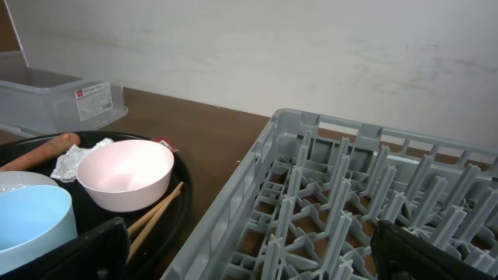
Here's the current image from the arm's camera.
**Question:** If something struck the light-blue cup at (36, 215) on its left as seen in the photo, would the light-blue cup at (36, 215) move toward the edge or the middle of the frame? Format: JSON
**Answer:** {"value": "the middle"}

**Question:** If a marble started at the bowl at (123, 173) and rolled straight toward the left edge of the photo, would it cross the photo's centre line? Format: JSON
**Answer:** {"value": "no"}

